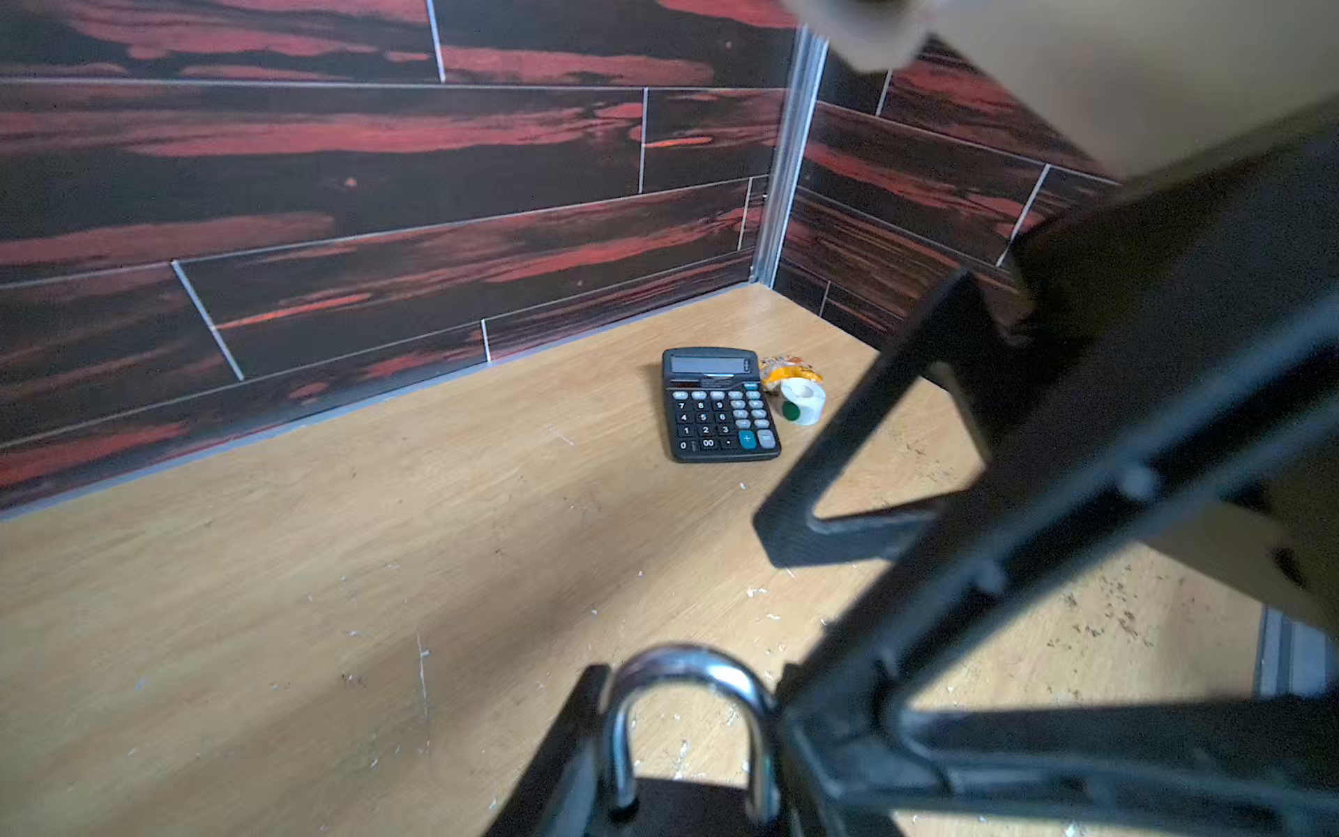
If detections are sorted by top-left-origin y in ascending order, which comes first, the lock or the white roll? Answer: the white roll
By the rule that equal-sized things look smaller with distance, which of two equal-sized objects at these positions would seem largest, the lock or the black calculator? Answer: the lock
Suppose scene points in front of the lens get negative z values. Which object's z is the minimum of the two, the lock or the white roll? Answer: the white roll
